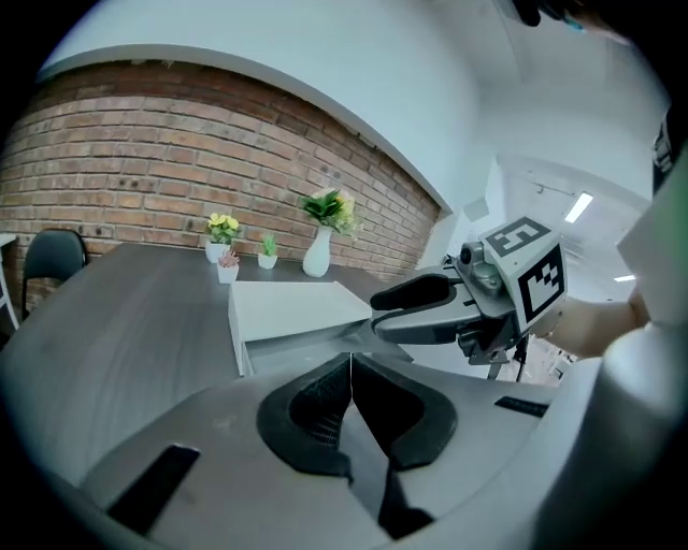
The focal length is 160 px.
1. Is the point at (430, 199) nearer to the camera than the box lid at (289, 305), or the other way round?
It's the box lid at (289, 305).
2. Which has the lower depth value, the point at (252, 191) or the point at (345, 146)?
Closer: the point at (252, 191)
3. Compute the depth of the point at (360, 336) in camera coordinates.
Somewhere near 33.2 cm.
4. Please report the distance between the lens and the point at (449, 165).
It's about 93.5 cm away.
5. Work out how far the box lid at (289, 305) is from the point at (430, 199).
I get 133.5 cm.
